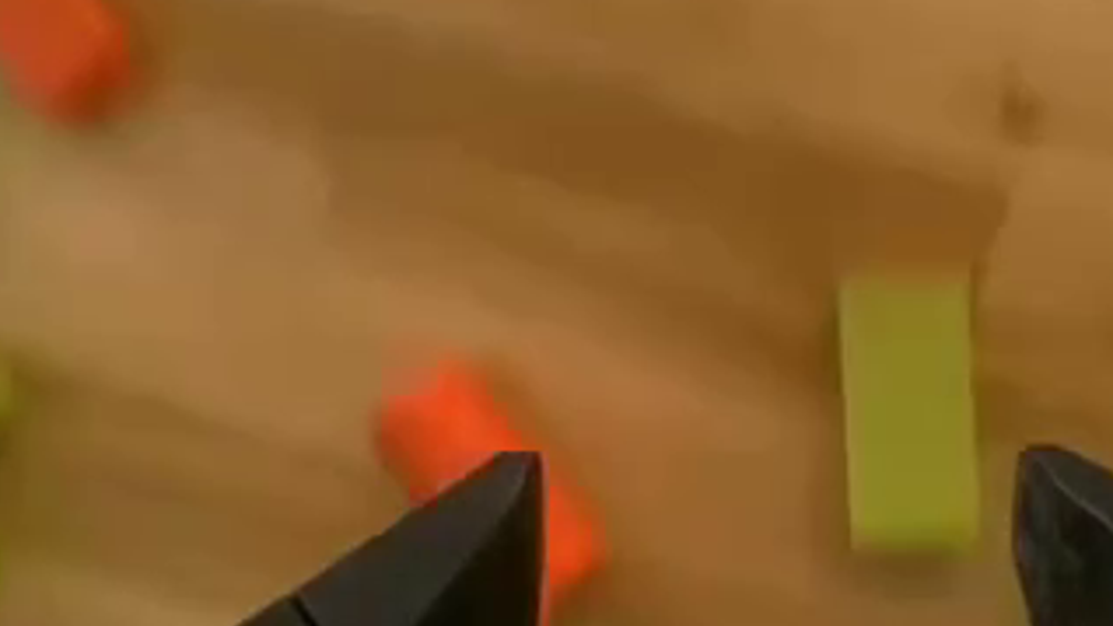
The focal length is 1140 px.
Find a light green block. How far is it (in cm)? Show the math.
Position in the image: (908, 313)
Edge pixels: (902, 273), (916, 549)
Span in the image = sqrt((916 - 902)^2 + (549 - 273)^2) = 276 px
True span ≈ 6.5 cm
Distance = focal length * true span / span in the image = 1140 * 6.5 / 276 = 26.8 cm
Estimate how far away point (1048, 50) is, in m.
0.274
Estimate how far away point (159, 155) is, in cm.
30.4
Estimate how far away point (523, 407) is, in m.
0.291
